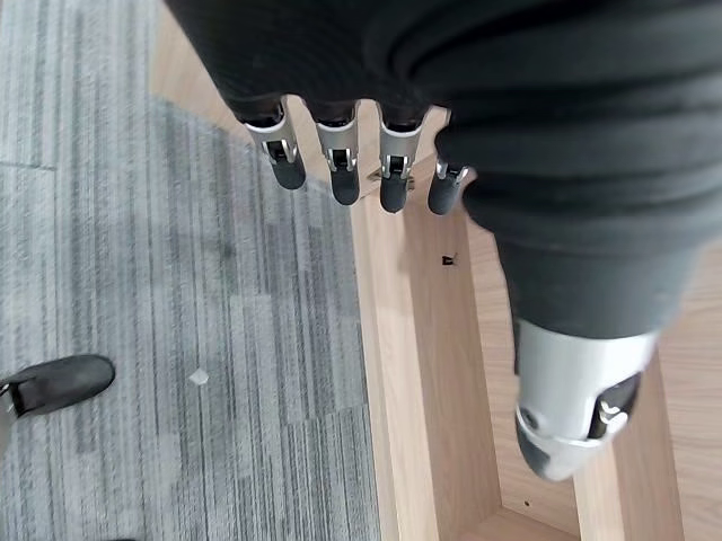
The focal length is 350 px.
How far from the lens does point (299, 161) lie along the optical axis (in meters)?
0.157

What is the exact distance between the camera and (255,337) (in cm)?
66.0

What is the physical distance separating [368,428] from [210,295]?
0.436 metres

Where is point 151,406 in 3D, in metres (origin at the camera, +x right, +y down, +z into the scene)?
(-0.336, 0.180, 0.552)

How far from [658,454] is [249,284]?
0.766 meters

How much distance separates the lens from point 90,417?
1.664ft

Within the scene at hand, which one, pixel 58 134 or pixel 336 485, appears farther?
pixel 336 485

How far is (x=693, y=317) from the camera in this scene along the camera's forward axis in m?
0.602

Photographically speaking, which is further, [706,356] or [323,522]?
[323,522]

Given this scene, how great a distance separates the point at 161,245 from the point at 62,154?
18.1 centimetres

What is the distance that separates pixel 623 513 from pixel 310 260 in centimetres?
66.0

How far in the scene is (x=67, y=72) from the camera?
1.784ft

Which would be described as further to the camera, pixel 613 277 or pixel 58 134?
pixel 58 134

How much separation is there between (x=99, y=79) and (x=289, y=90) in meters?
0.709

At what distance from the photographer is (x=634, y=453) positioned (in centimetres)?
54.0

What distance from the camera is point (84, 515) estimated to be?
0.485m

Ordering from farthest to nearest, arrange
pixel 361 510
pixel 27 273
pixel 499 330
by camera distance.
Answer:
pixel 499 330
pixel 361 510
pixel 27 273

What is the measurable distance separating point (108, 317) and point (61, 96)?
34.5 cm

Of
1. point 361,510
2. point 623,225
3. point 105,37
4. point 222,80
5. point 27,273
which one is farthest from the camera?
point 361,510

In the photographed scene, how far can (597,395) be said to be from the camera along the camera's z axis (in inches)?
2.43

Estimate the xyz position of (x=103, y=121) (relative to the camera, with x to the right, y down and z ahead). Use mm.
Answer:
(-422, -269, 564)

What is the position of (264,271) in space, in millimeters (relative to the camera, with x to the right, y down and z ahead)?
(-202, -37, 687)

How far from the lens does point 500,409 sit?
88.4 cm
